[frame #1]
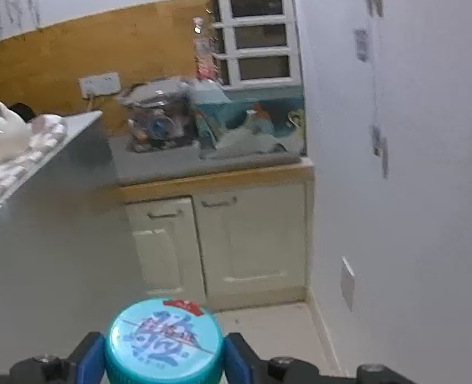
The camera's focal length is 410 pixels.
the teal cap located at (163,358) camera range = 12 centimetres.
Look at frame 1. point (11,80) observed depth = 158 centimetres.
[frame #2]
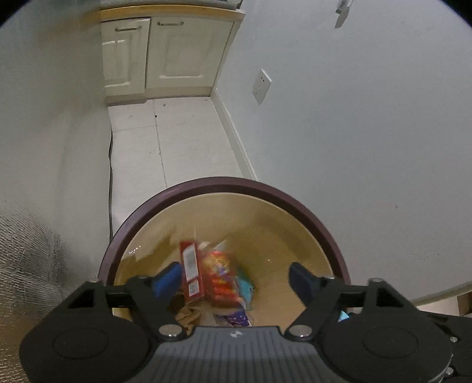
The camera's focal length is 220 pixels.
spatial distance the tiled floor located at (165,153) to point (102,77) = 41 centimetres.
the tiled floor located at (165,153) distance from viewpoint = 83 centimetres.
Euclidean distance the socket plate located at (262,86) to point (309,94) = 23 centimetres.
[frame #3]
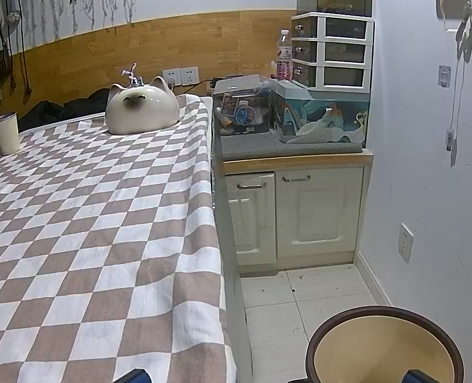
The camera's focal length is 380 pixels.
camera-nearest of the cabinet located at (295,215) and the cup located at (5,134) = The cup.
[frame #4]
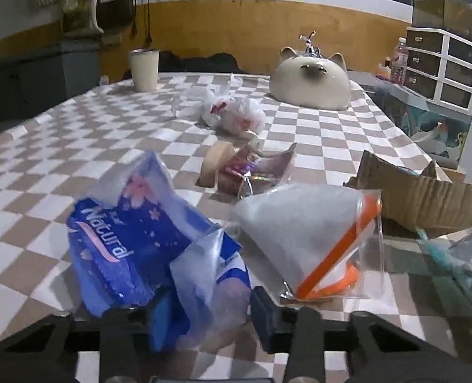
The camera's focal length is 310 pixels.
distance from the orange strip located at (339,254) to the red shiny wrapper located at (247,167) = 15 centimetres.
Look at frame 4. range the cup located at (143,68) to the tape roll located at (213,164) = 52 centimetres.
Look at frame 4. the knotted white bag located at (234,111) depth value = 39 centimetres.
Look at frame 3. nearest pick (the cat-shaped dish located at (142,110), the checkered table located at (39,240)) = The checkered table.
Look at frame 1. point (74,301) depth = 67 centimetres.
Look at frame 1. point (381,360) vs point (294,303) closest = Point (381,360).
